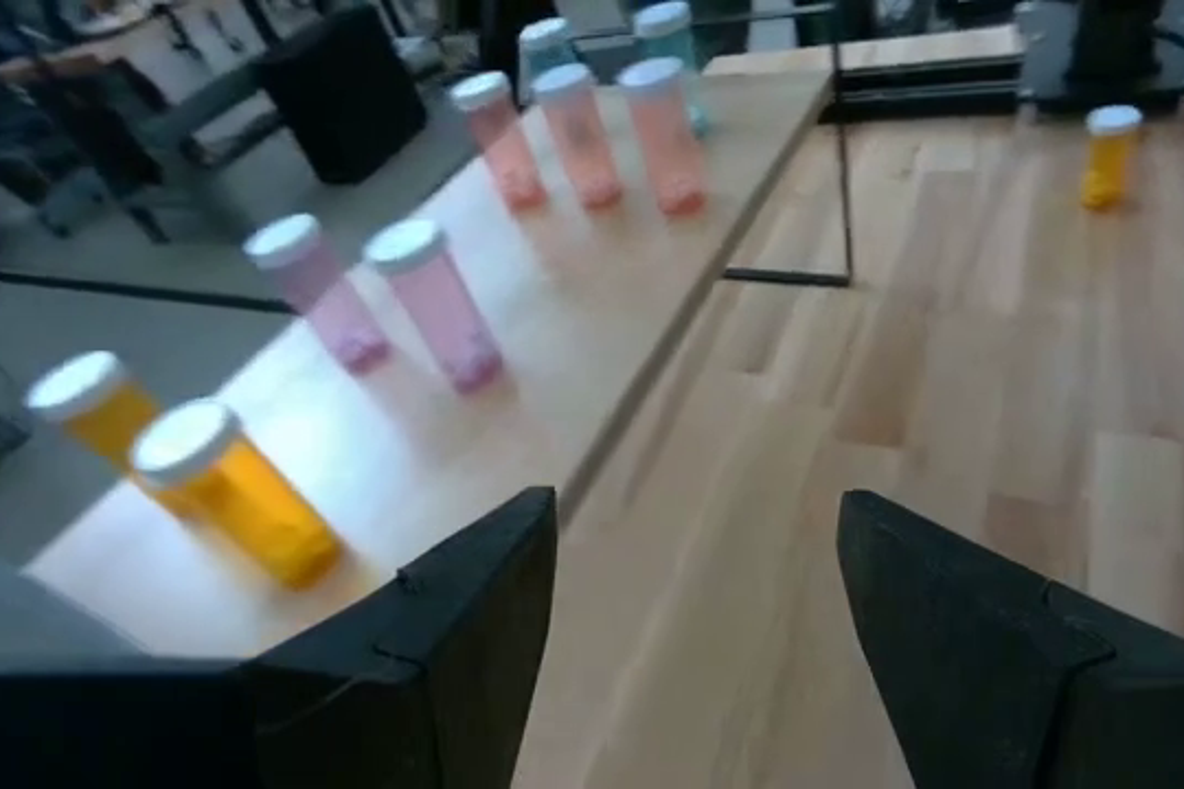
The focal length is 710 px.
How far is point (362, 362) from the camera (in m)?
0.301
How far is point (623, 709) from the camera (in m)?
0.320
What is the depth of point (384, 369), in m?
0.294
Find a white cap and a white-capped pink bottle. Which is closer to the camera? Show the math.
White cap: at (80, 384), depth ≈ 22.5 cm
White-capped pink bottle: at (562, 86), depth ≈ 31.6 cm
Compare the depths: 22.5 < 31.6
Closer: white cap
